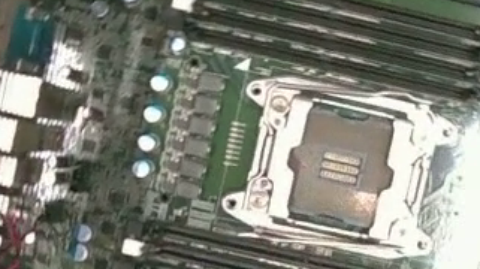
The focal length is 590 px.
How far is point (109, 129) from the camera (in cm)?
28.5
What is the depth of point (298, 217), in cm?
28.4
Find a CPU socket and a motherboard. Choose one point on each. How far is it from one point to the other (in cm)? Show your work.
CPU socket: pixel (338, 174), depth ≈ 28.4 cm
Motherboard: pixel (259, 150), depth ≈ 28.4 cm
Gap in the image plane ≈ 4.0 cm
Depth gap = 28.4 − 28.4 = 0.0 cm
Total distance = √(gap in the image plane² + depth gap²) = √(4.0² + 0.0²) = 4.0 cm
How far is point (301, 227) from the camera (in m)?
0.28
